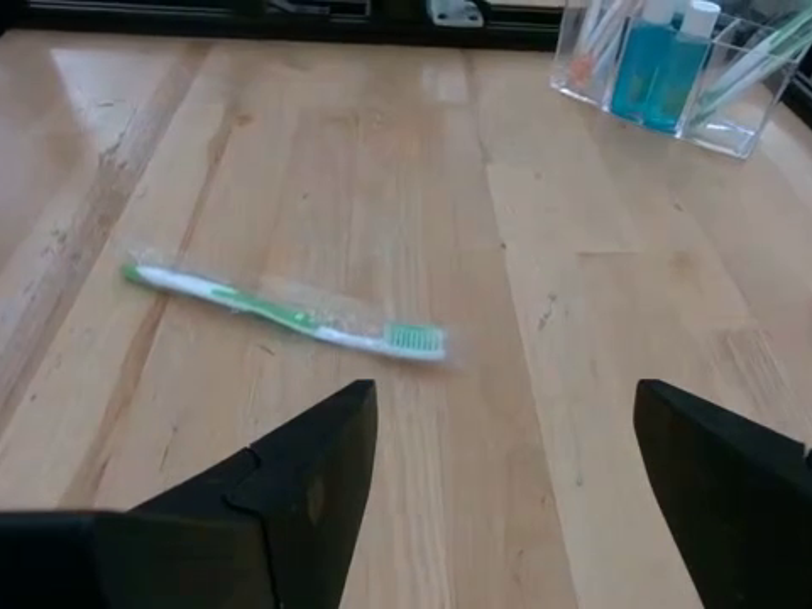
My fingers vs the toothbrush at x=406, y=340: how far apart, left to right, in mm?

34 left

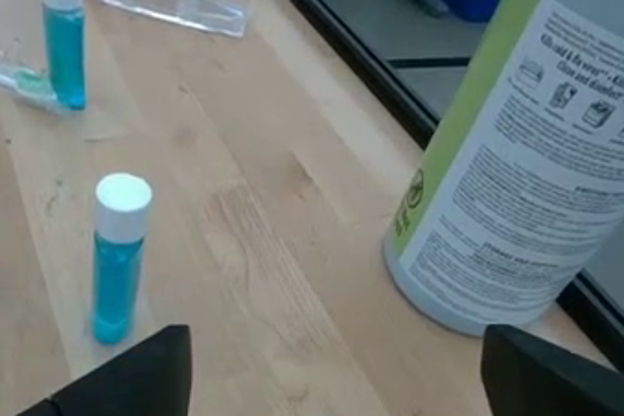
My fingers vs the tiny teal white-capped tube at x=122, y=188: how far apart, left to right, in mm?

74 left

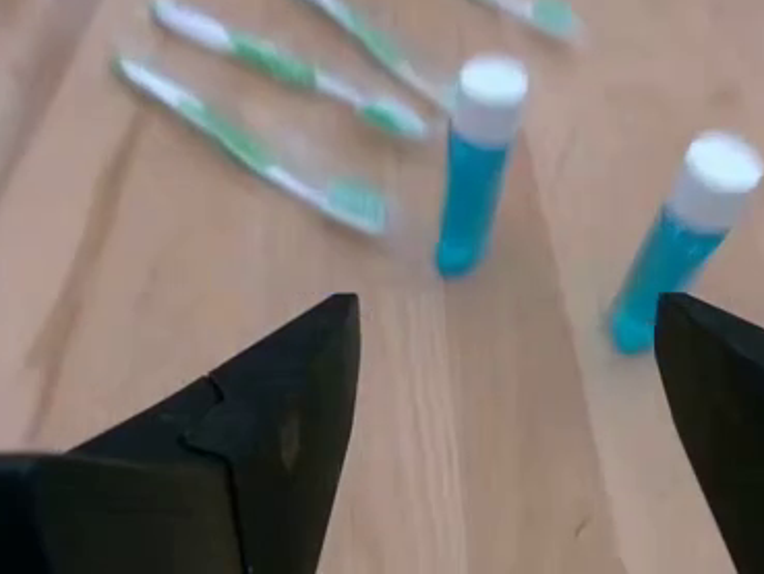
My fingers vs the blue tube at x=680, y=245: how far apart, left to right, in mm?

63 right

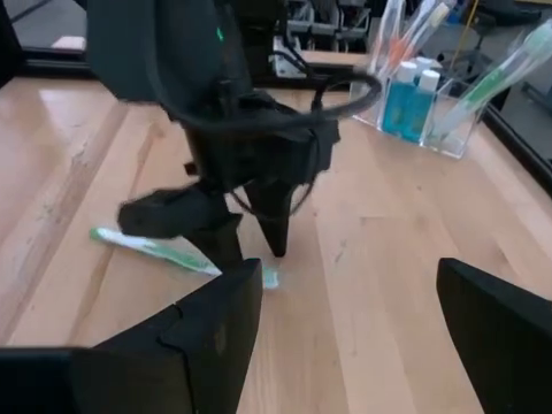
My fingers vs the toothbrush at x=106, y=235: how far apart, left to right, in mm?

196 left

